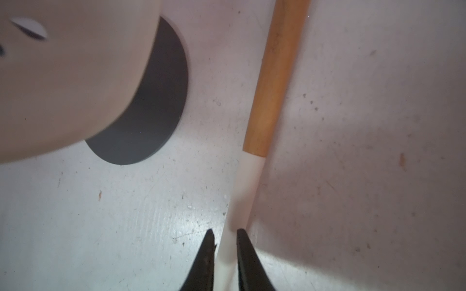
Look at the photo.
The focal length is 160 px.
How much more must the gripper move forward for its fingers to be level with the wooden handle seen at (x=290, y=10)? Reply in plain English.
0.059 metres from the fingertips.
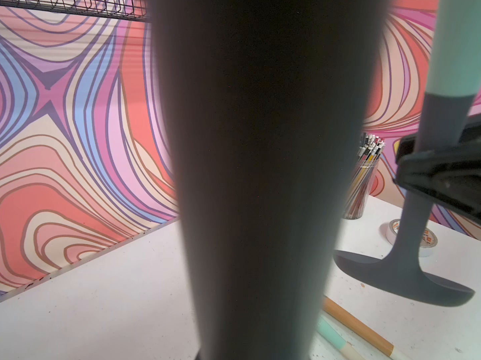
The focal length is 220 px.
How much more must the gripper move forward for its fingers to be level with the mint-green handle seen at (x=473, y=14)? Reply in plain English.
0.022 metres from the fingertips.
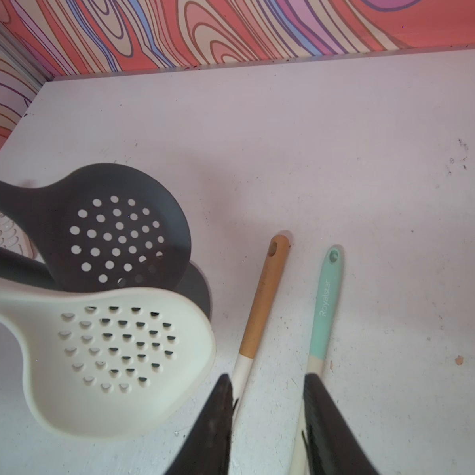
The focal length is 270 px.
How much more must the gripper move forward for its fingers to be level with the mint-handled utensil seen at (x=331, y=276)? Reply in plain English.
0.176 metres from the fingertips.
